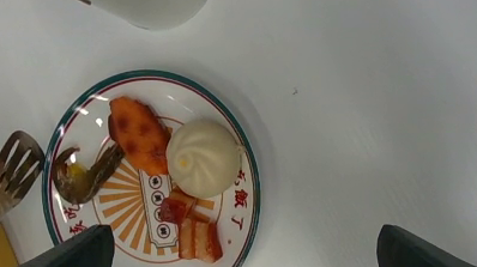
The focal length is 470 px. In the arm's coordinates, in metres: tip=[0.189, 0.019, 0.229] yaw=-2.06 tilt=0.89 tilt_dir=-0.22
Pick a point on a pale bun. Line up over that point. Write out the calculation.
Pale bun: pixel (205, 153)
Spot straight below the gripper: (338, 193)
Error right in the picture: about -0.089 m
Error up in the picture: about 0.031 m
Picture right, in the arm's axes = (cos(yaw), sin(yaw)) = (cos(-2.06), sin(-2.06)) = (-0.470, -0.883)
Picture up, in the arm's axes = (-sin(yaw), cos(yaw)) = (0.883, -0.470)
Move = error right * picture right + error up * picture up = -0.089 * (-0.470, -0.883) + 0.031 * (0.883, -0.470) = (0.069, 0.064) m
New position = tip + move = (0.189, 0.019) + (0.069, 0.064) = (0.258, 0.083) m
Distance to move = sqrt(0.069^2 + 0.064^2) = 0.094 m
Lined up before the move (within 0.02 m)? 0.094 >= 0.02, so no
